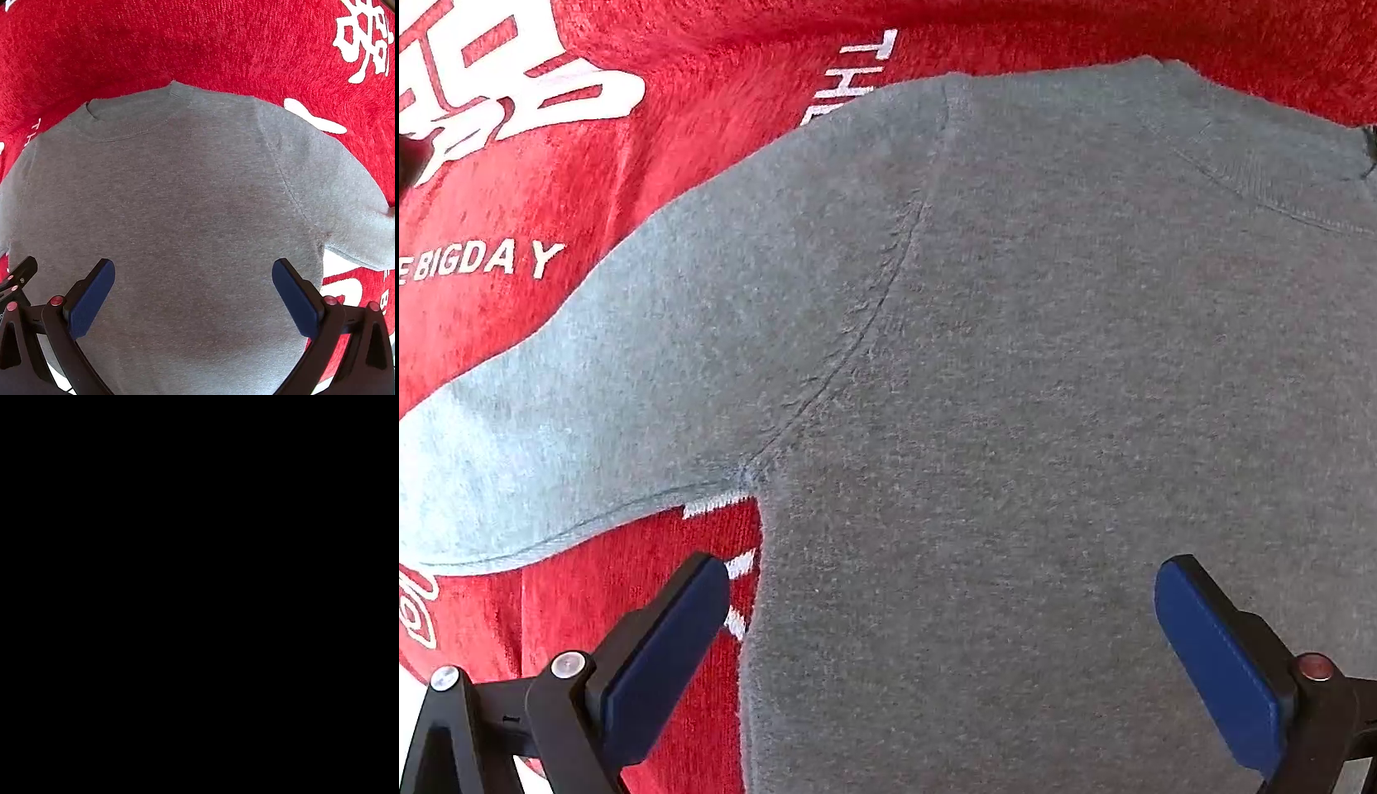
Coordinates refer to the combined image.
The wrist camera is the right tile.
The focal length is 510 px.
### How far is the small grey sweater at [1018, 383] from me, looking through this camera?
Roughly 15.2 centimetres from the viewpoint.

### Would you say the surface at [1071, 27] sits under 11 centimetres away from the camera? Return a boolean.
False

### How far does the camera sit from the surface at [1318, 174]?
Looks like 14.6 centimetres.

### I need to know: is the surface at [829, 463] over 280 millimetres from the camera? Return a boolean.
False

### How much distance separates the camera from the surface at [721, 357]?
Somewhere near 18.0 centimetres.

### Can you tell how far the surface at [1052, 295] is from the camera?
About 15.7 centimetres from the camera.

